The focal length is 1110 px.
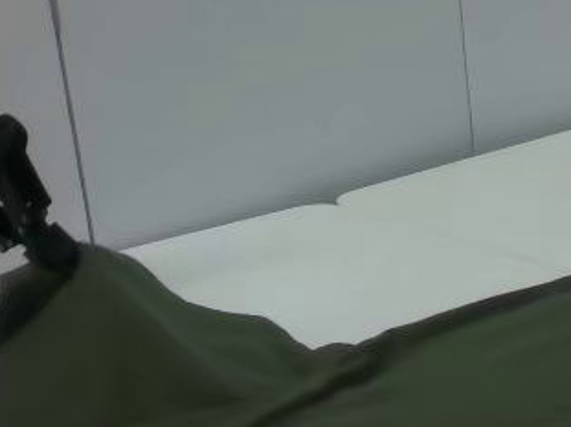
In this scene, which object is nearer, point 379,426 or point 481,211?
point 379,426

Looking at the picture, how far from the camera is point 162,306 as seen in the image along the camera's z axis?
2.193 ft

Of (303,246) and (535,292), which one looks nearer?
(535,292)

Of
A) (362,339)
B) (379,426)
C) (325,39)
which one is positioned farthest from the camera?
(325,39)

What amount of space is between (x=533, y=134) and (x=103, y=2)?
18.22 inches

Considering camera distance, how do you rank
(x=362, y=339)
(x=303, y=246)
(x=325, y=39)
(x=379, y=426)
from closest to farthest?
(x=379, y=426) → (x=362, y=339) → (x=303, y=246) → (x=325, y=39)

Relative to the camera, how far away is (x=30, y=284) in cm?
68.8

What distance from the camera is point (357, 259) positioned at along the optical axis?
0.782 meters

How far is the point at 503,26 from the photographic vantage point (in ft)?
3.446

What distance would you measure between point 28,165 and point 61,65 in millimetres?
215

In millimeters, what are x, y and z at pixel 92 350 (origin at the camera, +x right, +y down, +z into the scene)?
(-105, 75, 619)

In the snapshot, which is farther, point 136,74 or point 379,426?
point 136,74

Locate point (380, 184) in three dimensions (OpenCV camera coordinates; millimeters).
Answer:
(85, -26, 989)

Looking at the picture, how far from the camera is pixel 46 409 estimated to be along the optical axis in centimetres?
58.4

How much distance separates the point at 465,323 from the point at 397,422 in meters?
0.127

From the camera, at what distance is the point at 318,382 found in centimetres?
56.3

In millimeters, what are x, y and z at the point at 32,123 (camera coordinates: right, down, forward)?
(-191, -68, 844)

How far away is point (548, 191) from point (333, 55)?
0.219m

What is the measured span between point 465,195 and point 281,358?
35.3cm

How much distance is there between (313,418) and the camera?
1.746 ft

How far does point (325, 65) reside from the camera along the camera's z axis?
0.959 meters

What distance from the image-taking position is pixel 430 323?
2.061ft

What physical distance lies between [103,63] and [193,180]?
4.87 inches
